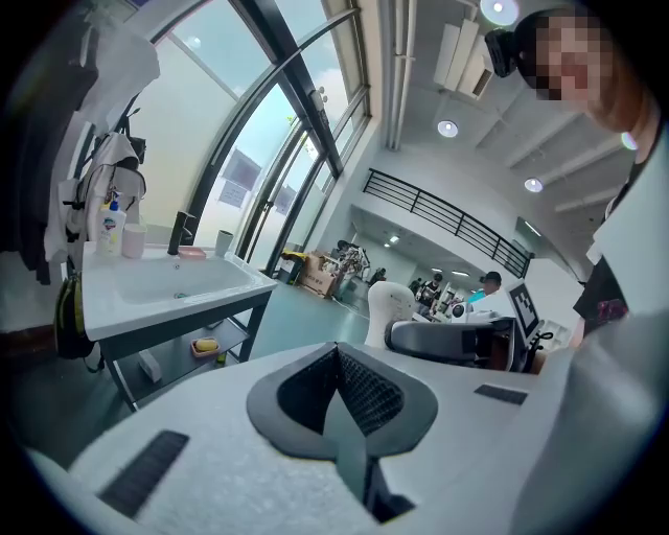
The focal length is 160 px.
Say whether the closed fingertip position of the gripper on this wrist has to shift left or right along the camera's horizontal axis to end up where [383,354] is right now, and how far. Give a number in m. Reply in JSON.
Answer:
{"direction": "right", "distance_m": 0.021}

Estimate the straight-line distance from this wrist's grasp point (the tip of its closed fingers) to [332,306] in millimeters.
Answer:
2893

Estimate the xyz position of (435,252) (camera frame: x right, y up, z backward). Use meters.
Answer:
(3.209, 0.420, -4.496)

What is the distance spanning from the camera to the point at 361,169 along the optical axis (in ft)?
12.265

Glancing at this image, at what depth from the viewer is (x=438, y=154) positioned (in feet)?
12.575

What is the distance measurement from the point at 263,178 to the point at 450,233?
4.772m

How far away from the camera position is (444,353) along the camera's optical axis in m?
0.097

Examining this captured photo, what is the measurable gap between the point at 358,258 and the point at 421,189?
10.093 ft

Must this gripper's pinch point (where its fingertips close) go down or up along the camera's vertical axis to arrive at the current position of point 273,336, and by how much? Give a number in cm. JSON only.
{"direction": "down", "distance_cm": 62.5}

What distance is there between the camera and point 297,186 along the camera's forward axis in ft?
7.699

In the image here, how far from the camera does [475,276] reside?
4287 mm

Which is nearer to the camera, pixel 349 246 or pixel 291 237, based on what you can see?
pixel 291 237

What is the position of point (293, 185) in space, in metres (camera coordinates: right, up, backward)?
(-0.630, 1.237, -2.238)

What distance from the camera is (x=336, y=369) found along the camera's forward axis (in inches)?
3.80

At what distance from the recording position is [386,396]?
6.1cm

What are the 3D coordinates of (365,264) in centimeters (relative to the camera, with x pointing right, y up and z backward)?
(66.9, 1.5, -333.7)

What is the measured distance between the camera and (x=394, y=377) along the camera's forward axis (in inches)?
2.45

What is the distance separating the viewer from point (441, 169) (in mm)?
3863

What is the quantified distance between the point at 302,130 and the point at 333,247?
10.470 ft

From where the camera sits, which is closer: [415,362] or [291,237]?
[415,362]

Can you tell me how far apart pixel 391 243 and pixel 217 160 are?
540.4 cm

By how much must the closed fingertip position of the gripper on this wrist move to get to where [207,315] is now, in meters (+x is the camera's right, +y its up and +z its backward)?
(-0.395, -0.099, -0.285)

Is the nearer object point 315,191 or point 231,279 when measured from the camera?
point 231,279

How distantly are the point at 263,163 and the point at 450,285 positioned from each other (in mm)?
7162

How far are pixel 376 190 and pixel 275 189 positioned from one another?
3447 millimetres

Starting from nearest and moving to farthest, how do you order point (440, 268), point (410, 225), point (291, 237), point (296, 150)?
1. point (296, 150)
2. point (291, 237)
3. point (410, 225)
4. point (440, 268)

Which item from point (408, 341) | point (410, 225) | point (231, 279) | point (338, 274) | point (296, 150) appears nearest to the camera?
point (408, 341)
